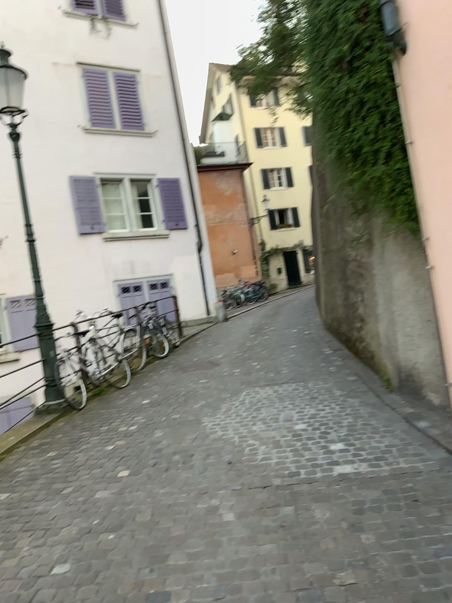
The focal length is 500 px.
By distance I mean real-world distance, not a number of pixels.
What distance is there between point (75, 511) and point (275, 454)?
4.82ft

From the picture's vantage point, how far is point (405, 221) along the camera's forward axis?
4215 millimetres

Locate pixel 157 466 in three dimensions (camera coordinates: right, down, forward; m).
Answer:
(-0.53, 1.28, 3.89)

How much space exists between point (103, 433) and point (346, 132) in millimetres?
3595

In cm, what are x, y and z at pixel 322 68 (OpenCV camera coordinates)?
(83, -202, 440)

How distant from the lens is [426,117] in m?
3.76

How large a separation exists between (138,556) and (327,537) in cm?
101

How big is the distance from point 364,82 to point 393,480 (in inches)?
122

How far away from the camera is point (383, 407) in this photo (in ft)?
14.8

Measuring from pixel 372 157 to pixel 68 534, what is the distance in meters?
3.71

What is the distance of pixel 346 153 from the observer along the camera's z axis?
14.9 ft

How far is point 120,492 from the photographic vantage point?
3.52 metres

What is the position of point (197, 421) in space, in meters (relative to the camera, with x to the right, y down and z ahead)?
(-0.28, 1.17, 4.85)

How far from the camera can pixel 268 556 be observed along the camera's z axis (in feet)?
8.39

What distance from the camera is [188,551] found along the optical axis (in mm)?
2688

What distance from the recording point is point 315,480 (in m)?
3.31

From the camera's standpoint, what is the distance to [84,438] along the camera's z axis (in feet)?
15.9

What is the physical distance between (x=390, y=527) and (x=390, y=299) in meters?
2.52
